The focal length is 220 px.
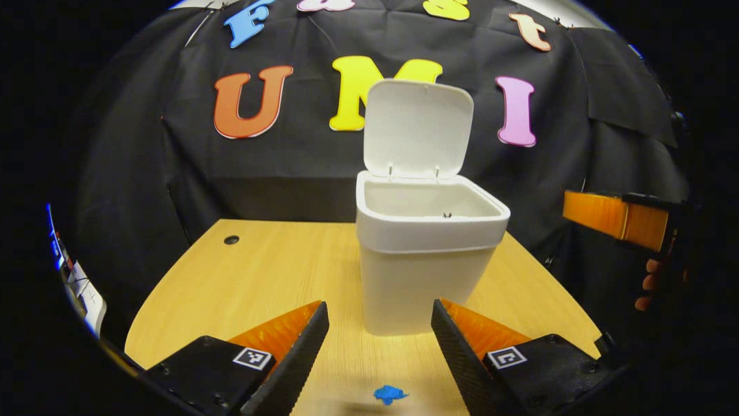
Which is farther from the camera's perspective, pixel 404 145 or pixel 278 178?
pixel 278 178

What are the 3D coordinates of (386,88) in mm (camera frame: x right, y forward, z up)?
(21, 267, 190)

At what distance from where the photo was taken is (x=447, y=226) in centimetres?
19.0

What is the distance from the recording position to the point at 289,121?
0.567 metres

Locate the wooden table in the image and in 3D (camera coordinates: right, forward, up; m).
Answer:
[270,279], at (-0.202, 0.392, -0.160)

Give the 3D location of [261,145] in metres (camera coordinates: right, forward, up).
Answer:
(-0.327, 0.585, 0.214)

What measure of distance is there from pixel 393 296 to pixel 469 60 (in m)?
0.794

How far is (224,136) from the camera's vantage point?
55.7 cm

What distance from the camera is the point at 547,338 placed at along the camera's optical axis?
0.055 meters

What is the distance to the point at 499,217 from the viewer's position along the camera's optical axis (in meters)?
0.194

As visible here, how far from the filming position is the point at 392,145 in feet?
1.034

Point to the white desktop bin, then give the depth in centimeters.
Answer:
(427, 272), 22.1 centimeters

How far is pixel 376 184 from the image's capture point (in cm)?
33.3

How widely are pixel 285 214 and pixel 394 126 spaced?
19.64 inches

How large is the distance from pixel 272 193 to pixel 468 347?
26.21 inches

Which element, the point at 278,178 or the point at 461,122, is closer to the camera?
the point at 461,122

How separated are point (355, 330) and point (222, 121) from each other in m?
0.747

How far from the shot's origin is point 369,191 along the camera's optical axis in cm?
33.7

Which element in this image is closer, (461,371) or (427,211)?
(461,371)
